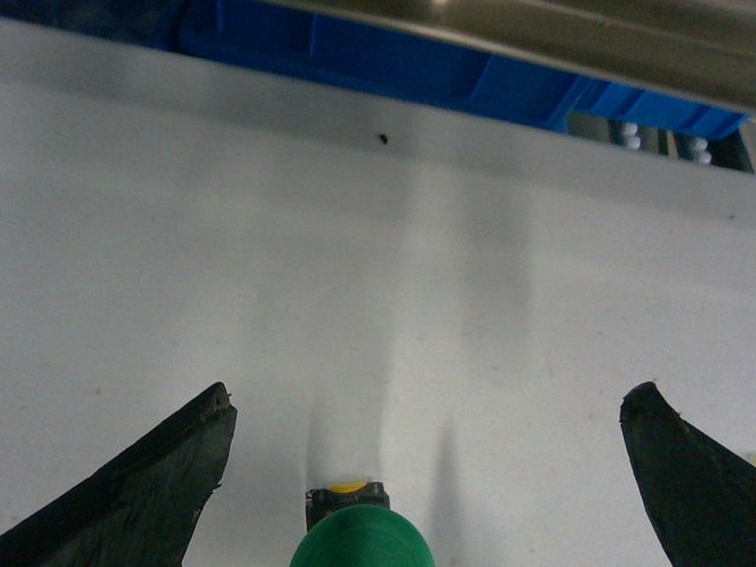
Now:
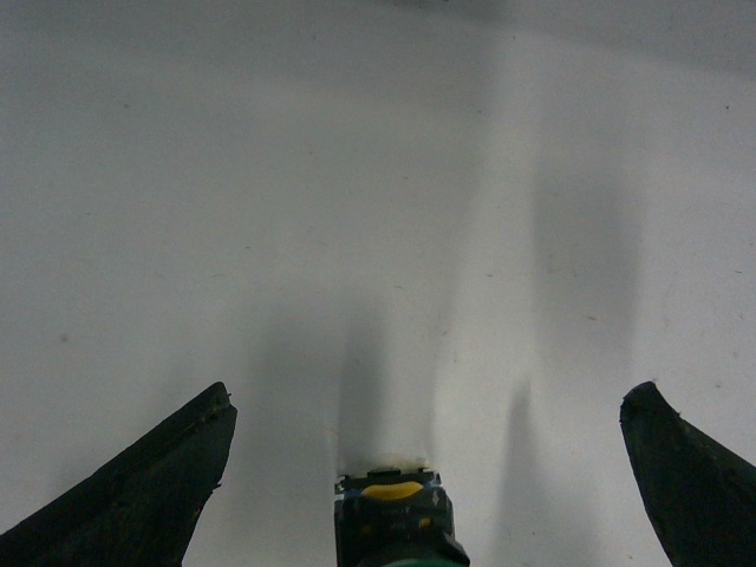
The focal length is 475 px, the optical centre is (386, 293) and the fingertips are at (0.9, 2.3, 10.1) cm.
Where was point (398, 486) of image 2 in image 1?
[351, 484]
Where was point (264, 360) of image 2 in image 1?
[251, 406]
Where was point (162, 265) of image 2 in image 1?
[175, 334]
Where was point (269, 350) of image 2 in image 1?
[256, 397]
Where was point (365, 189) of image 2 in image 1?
[327, 277]
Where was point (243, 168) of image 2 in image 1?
[238, 263]
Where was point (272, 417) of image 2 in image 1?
[257, 449]
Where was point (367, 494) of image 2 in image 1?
[329, 489]
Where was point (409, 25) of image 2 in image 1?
[359, 161]
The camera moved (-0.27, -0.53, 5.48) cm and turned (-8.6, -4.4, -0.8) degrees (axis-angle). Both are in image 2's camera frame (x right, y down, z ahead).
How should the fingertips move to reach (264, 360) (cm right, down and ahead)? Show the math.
Same point in image 1: (251, 406)
Lens distortion: small
Corrected for the turn = (251, 406) rotated by (8.6, 4.4, 0.8) degrees = (291, 330)
Shift in y = 330 − 360 = -30 px
Pixels from centre = 330 − 293 = 37 px
Depth = (focal length × move down − pixels from centre × move ahead) ÷ shift = (475 × (-0.53) − 37 × 5.48) ÷ (-30) = (-251.75 − 202.76) ÷ (-30) = -454.51 ÷ (-30) = 15.2 cm
Right of the camera = (x − centre x) × depth ÷ focal length = (264 − 386) × 15.2 ÷ 475 = -3.9 cm
Down from the camera = (y − centre y) × depth ÷ focal length = (360 − 293) × 15.2 ÷ 475 = 2.1 cm
Offset = (right, down, depth) − fingertips = (-3.9, 2.1, 15.2) − (0.9, 2.3, 10.1) = (-4.8, -0.2, 5.1) cm
Would the fingertips close on that exact spot? no
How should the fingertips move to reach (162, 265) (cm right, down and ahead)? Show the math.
Same point in image 1: (175, 334)
Lens distortion: small
Corrected for the turn = (175, 334) rotated by (8.6, 4.4, 0.8) degrees = (218, 260)
Shift in x = 218 − 162 = 56 px
Pixels from centre = 218 − 386 = -168 px
Depth = (focal length × move right − pixels from centre × move ahead) ÷ shift = (475 × (-0.27) − (-168) × 5.48) ÷ 56 = (-128.25 − (-920.64)) ÷ 56 = 792.39 ÷ 56 = 14.1 cm
Right of the camera = (x − centre x) × depth ÷ focal length = (162 − 386) × 14.1 ÷ 475 = -6.6 cm
Down from the camera = (y − centre y) × depth ÷ focal length = (265 − 293) × 14.1 ÷ 475 = -0.8 cm
Offset = (right, down, depth) − fingertips = (-6.6, -0.8, 14.1) − (0.9, 2.3, 10.1) = (-7.5, -3.1, 4.0) cm
Would the fingertips close on that exact spot? no
